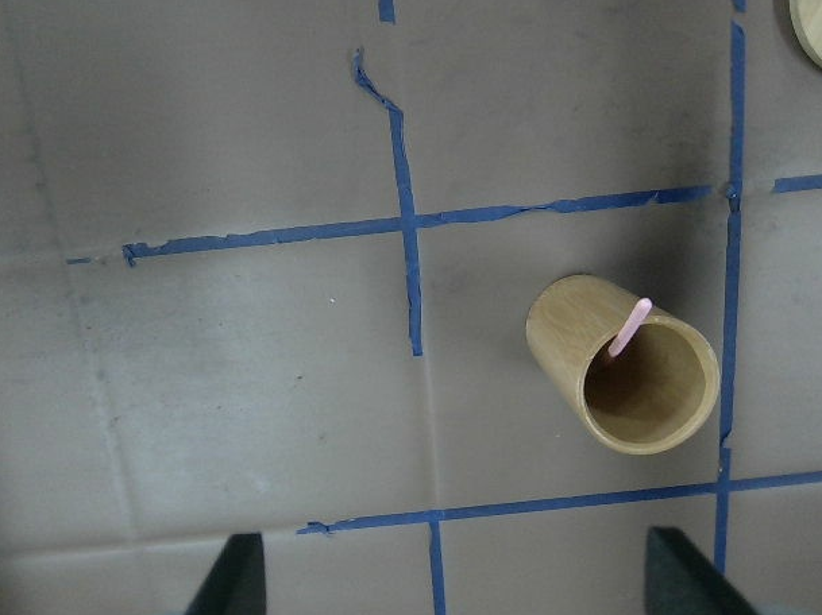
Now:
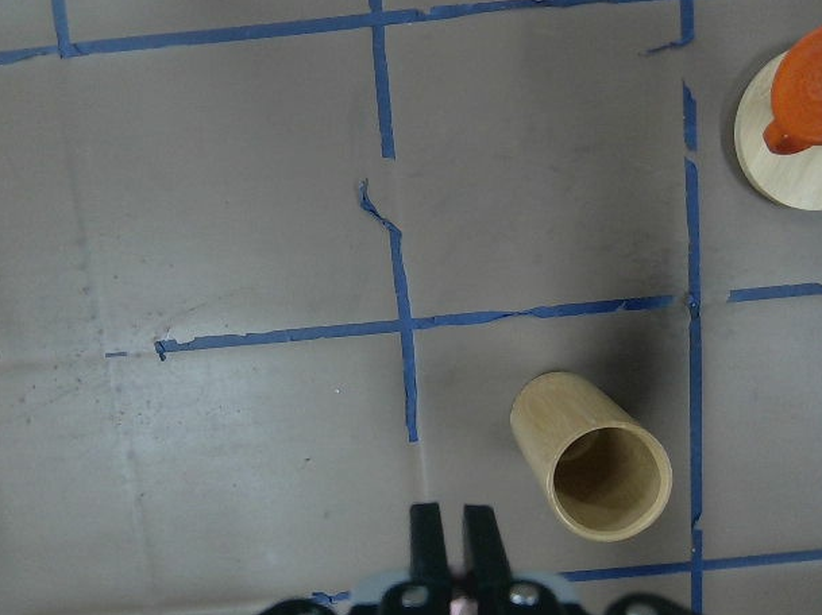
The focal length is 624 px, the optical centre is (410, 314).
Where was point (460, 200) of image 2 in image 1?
[471, 73]
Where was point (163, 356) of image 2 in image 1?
[133, 262]
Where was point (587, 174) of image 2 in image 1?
[618, 41]
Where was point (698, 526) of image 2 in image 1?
[727, 444]
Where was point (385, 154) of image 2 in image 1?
[383, 17]
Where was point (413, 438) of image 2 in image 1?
[417, 352]
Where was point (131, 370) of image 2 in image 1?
[97, 279]
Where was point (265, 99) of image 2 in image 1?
out of view
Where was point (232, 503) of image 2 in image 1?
[218, 427]
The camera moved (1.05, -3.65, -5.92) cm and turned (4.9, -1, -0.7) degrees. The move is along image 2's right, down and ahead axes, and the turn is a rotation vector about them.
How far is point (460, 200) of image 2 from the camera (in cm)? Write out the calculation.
Same point in image 1: (471, 73)
Lens distortion: small
With the camera's turn undone = (471, 73) rotated by (-4.9, 1, 0.7) degrees = (483, 133)
Shift in y = 133 - 200 = -67 px
Pixels from centre = 133 - 314 = -181 px
Depth = (focal length * move down - pixels from centre * move ahead) / shift = (624 * (-3.65) - (-181) * (-5.92)) / (-67) = (-2277.6 - 1071.52) / (-67) = -3349.12 / (-67) = 50.0 cm
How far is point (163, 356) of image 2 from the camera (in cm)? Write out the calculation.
Same point in image 1: (133, 262)
Lens distortion: small
With the camera's turn undone = (133, 262) rotated by (-4.9, 1, 0.7) degrees = (147, 312)
Shift in y = 312 - 356 = -44 px
Pixels from centre = 312 - 314 = -2 px
Depth = (focal length * move down - pixels from centre * move ahead) / shift = (624 * (-3.65) - (-2) * (-5.92)) / (-44) = (-2277.6 - 11.84) / (-44) = -2289.44 / (-44) = 52.0 cm
